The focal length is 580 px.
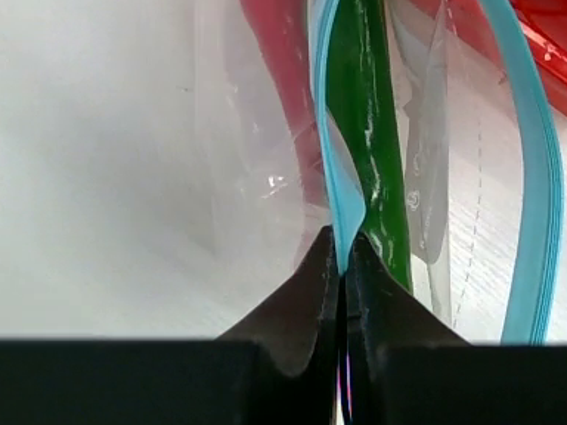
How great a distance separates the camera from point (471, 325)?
0.337 metres

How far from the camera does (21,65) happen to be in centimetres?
33.9

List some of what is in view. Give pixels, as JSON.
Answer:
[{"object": "light-blue zipper", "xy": [530, 149]}, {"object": "food", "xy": [361, 90]}]

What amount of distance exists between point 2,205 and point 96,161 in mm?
57

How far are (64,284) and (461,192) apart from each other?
233mm

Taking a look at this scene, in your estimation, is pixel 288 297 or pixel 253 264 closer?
pixel 288 297

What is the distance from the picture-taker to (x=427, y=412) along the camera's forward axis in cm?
3.2

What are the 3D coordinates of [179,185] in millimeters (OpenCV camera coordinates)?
(-58, -16, 339)

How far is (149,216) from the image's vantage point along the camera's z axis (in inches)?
13.36

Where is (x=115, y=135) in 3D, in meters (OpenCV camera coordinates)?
(-0.094, -0.045, 0.339)

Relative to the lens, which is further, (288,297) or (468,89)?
(468,89)

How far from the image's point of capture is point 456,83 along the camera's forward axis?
33.2 centimetres

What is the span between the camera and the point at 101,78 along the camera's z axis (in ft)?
1.109

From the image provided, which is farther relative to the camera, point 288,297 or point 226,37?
point 226,37

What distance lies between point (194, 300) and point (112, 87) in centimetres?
13.0

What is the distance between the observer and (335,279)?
108 millimetres

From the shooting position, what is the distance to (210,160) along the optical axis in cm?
33.8
